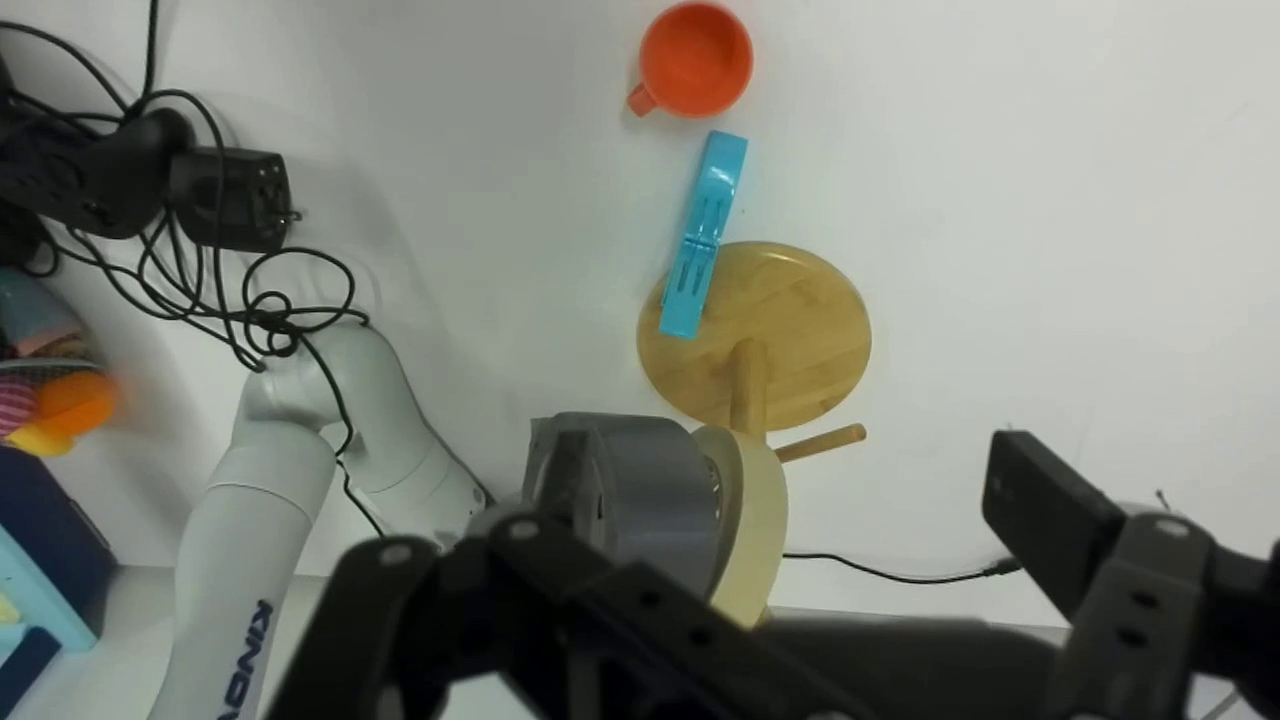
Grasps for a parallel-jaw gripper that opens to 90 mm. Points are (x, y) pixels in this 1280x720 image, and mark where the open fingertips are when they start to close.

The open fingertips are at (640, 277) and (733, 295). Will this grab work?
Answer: Yes

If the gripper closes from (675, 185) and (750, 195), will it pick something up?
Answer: Yes

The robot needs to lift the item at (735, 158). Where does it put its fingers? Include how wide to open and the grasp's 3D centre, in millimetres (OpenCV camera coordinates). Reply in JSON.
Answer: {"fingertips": [[668, 217], [738, 235]], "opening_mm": 44, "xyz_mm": [37, -83, 451]}

